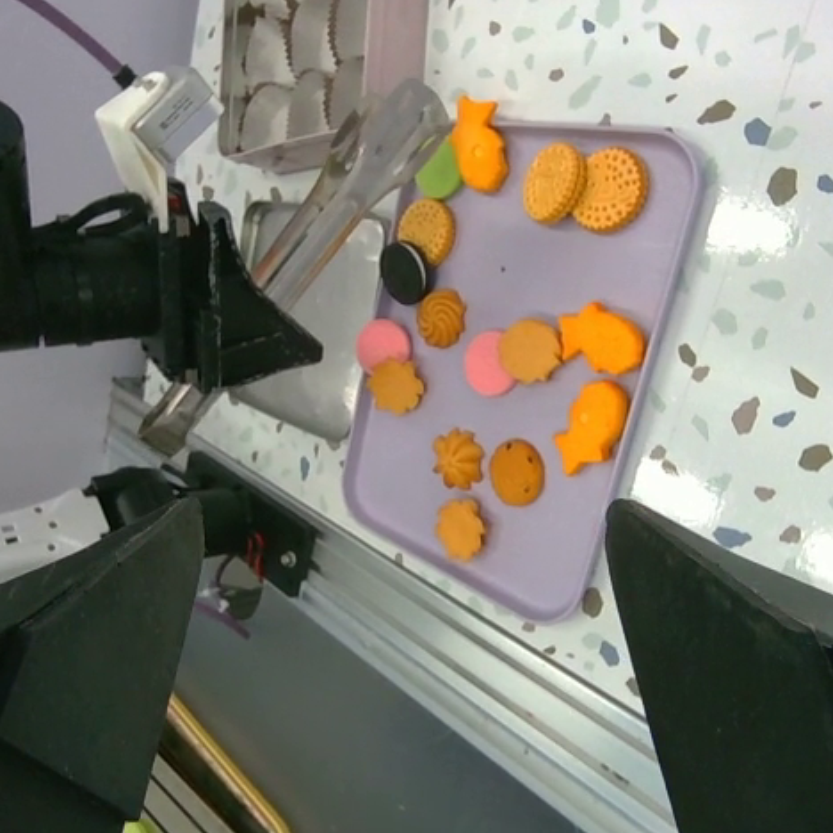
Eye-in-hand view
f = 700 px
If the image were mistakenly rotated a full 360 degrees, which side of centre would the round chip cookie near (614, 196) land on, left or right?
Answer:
Right
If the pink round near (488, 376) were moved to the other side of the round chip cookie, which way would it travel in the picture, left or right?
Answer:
Right
